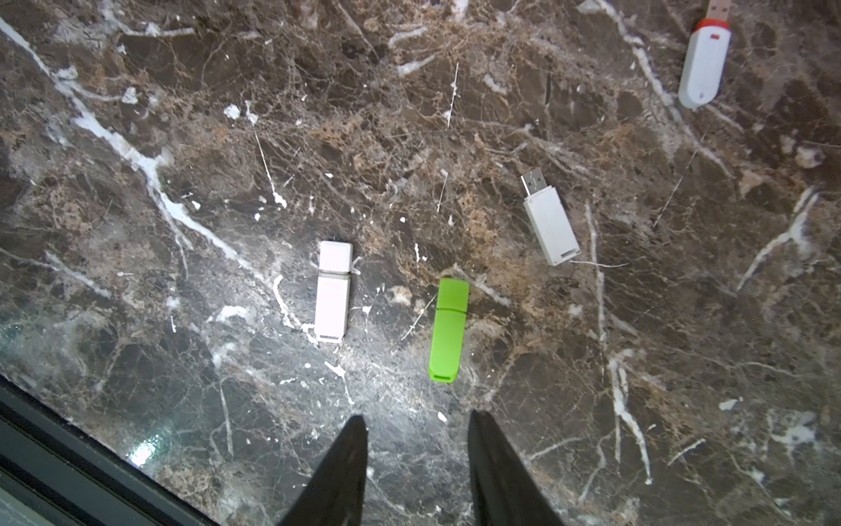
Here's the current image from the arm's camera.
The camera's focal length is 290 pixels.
The way the green USB drive at <451, 307> must go, vertically in the frame, to land at the bare-plugged usb drive at <547, 214> is up.
For horizontal centring in the image, the bare-plugged usb drive at <547, 214> has to move to the left.
